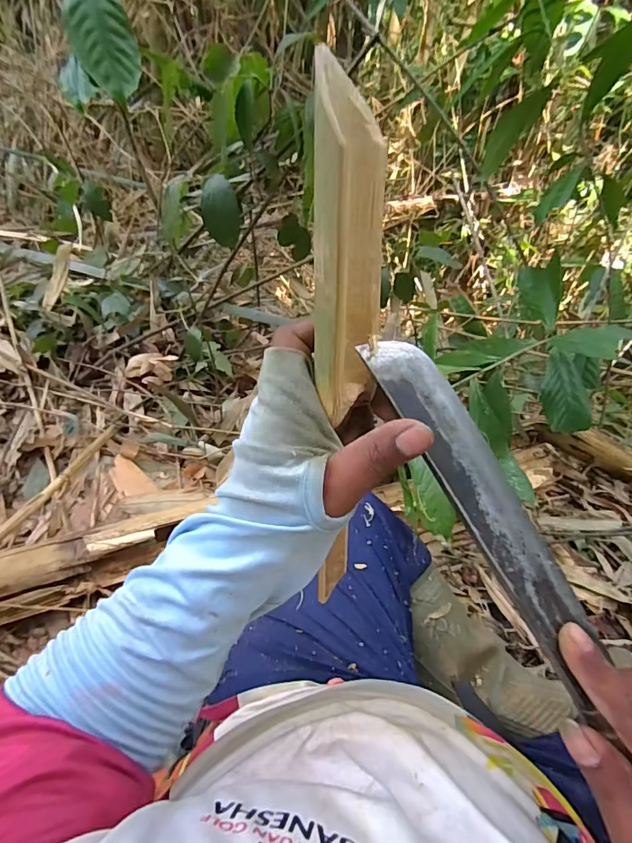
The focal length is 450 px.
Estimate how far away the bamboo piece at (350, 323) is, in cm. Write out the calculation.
Edge pixels: (326, 45), (326, 601)
Real span ≈ 29.5 cm
Span in pixels = 601 - 45 = 556 px
Distance from the camera = focal length * real span / span in pixels = 450 * 29.5 / 556 = 23.9 cm
